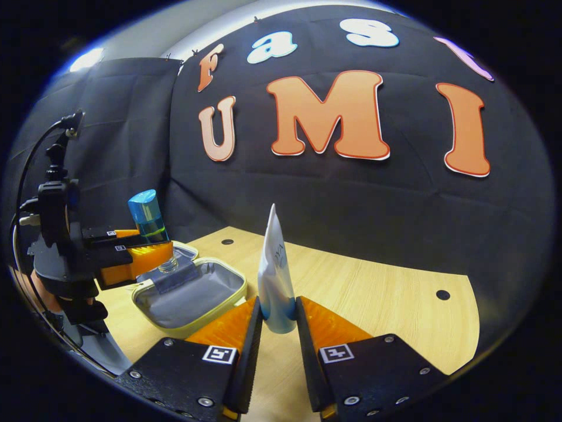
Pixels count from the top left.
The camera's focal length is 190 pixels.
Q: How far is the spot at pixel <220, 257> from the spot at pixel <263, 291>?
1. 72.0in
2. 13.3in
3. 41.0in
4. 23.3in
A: 4
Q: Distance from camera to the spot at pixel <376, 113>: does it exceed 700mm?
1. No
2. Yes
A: 1
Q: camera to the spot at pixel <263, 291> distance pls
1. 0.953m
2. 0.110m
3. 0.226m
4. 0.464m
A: 2
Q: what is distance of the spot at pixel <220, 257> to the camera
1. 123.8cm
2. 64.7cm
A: 2
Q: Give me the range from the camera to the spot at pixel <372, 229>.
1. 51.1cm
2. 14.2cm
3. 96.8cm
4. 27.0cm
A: 1
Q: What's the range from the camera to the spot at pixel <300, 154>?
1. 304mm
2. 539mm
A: 2
